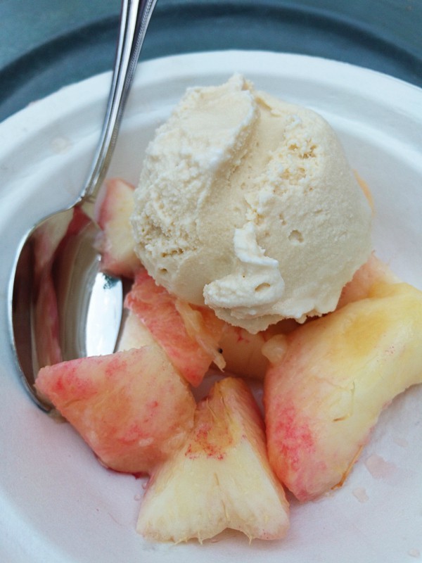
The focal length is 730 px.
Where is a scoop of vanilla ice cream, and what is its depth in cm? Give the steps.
Pixel: (250, 207)
Edges: (174, 110), (330, 309)
Size in pixels = √((330 - 174)² + (309 - 110)²) = 253 px
Actual size ≈ 6.5 cm
Distance from the camera = focal length · actual size / size in pixels = 730 · 6.5 / 253 = 18.8 cm
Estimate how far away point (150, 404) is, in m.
0.189
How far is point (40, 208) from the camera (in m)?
0.215
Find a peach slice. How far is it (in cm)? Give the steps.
Pixel: (216, 476)
Edges: (186, 540), (252, 395)
Size in pixels = √((252 - 186)² + (540 - 395)²) = 159 px
Actual size ≈ 4.0 cm
Distance from the camera = focal length · actual size / size in pixels = 730 · 4.0 / 159 = 18.4 cm
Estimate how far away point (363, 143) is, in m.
0.225
